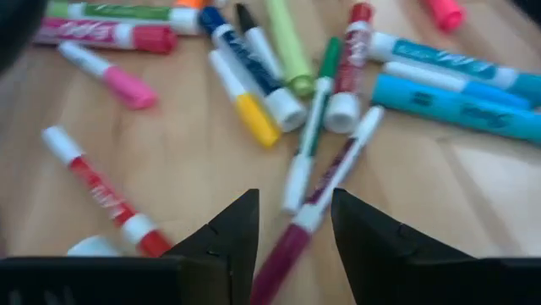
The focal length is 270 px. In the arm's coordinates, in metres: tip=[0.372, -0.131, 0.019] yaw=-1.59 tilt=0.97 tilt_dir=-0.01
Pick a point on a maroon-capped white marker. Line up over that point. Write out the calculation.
Maroon-capped white marker: at (283, 249)
Going straight down, the gripper lands at: (295, 222)
Error right in the picture ≈ -0.005 m
Error up in the picture ≈ -0.012 m
Picture right, in the arm's axes = (cos(yaw), sin(yaw)) = (cos(-1.59), sin(-1.59)) = (-0.019, -1.000)
Picture up, in the arm's axes = (-sin(yaw), cos(yaw)) = (1.000, -0.019)
Move = error right × picture right + error up × picture up = -0.005 × (-0.019, -1.000) + (-0.012) × (1.000, -0.019) = (-0.012, 0.005) m
Target = tip + move = (0.372, -0.131) + (-0.012, 0.005) = (0.360, -0.126) m
Distance to move = √((-0.012)² + 0.005²) = 0.013 m
Lined up already (within 0.02 m)? 0.013 < 0.02, so yes
